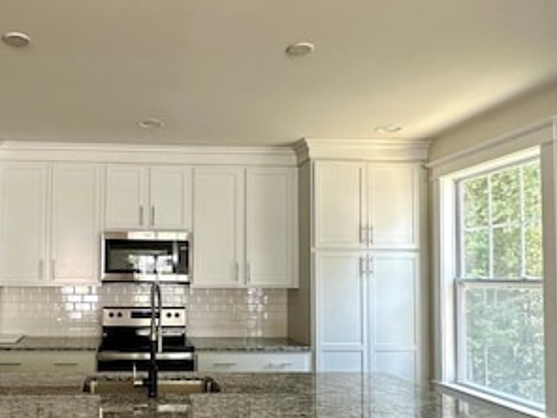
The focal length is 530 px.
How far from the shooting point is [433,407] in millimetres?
2268

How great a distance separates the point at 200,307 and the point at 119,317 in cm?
71

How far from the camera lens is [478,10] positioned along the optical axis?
2378mm

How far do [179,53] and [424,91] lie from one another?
1472 millimetres

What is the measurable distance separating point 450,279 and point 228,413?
2680 mm

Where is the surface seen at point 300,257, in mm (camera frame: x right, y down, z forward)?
(129, 399, 4403)

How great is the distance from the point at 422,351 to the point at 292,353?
100 cm

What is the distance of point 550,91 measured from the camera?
3.41 m

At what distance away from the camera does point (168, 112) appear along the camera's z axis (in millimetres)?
3353

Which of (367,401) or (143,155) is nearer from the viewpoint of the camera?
(367,401)

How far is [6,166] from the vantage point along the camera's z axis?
3.87 m

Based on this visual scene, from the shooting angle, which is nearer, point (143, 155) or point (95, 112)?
point (95, 112)

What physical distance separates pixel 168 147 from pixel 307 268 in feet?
4.74

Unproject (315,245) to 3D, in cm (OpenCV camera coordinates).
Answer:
(23, 29, 418)

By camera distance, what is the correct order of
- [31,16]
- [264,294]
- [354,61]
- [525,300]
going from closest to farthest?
1. [31,16]
2. [354,61]
3. [525,300]
4. [264,294]

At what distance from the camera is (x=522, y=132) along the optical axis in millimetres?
3546

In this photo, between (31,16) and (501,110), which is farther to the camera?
(501,110)

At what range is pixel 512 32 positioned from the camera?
2.62 meters

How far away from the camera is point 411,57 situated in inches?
111

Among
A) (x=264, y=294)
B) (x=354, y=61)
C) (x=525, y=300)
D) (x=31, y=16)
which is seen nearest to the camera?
(x=31, y=16)

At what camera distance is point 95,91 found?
9.51ft

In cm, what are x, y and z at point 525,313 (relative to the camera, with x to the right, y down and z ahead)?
(141, 65, 359)

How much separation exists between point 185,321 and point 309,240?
1.18 m
